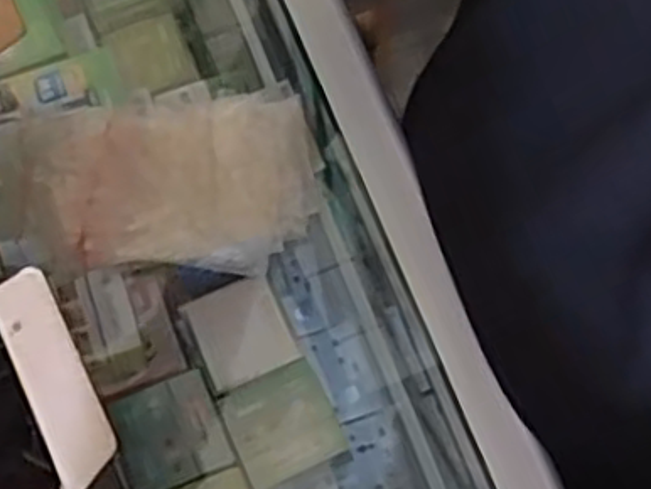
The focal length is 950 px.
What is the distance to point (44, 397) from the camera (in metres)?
0.35

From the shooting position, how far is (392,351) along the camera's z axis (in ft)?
2.96

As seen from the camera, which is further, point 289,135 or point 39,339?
point 289,135

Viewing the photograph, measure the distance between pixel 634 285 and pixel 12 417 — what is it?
0.24 m

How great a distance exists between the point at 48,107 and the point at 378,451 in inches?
18.04

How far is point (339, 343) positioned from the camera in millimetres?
898

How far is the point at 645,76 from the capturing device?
27.1 centimetres

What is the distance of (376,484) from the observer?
2.812 feet

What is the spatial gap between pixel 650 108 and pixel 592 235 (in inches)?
2.21

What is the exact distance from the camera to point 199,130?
456 mm

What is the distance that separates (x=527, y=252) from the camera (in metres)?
0.36

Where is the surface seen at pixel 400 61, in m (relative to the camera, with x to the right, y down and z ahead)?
(0.086, -0.210, 1.089)

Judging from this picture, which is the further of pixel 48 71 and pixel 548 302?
pixel 48 71

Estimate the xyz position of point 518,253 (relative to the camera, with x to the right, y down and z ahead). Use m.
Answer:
(0.076, 0.004, 0.370)

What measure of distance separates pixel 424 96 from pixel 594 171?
0.20m

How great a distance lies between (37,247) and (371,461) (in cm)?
49.0

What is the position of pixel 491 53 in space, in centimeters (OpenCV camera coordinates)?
(6.6, -7.6, 37.3)

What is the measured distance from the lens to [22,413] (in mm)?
382

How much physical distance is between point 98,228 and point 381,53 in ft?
2.28

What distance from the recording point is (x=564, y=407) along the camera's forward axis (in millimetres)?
409

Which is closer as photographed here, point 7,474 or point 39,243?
point 7,474

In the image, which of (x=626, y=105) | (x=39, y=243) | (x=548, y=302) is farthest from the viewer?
(x=39, y=243)

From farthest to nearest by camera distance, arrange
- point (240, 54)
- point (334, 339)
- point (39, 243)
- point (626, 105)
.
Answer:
point (334, 339) → point (240, 54) → point (39, 243) → point (626, 105)
